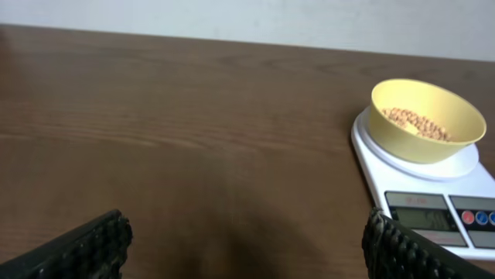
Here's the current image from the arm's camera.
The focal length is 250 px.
### Ignore everything else; how wide is the display?
about 2.1 cm

### Measure the straight-line distance from the scale at (435, 196) to the display at (427, 219).
about 3.5 cm

